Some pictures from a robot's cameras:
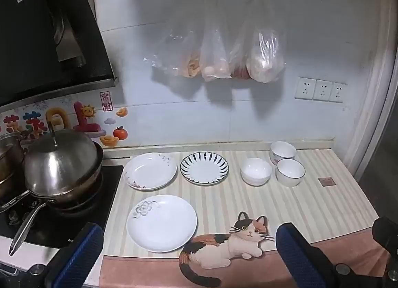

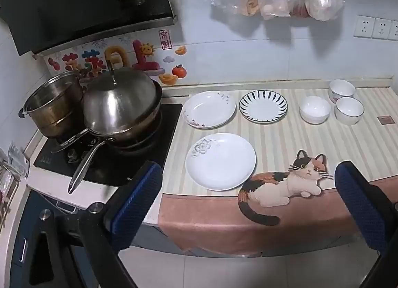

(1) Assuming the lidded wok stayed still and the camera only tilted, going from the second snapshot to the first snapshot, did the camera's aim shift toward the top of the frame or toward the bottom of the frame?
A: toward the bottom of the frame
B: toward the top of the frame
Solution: B
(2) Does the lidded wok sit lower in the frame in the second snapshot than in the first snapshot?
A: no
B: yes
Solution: A
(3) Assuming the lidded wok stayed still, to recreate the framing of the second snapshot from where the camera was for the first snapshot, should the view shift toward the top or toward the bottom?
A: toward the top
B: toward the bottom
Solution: B
